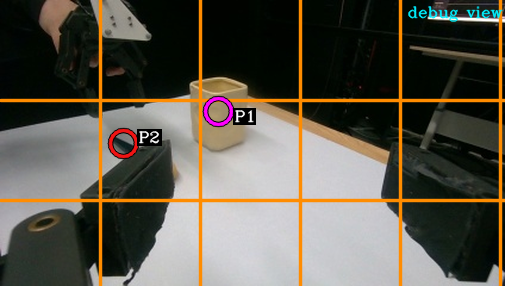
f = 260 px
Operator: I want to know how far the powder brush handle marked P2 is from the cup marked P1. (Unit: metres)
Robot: 0.17m.
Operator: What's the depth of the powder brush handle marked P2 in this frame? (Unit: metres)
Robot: 0.44m.
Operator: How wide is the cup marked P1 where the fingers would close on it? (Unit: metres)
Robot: 0.10m.
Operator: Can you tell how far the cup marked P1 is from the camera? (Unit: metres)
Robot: 0.42m.
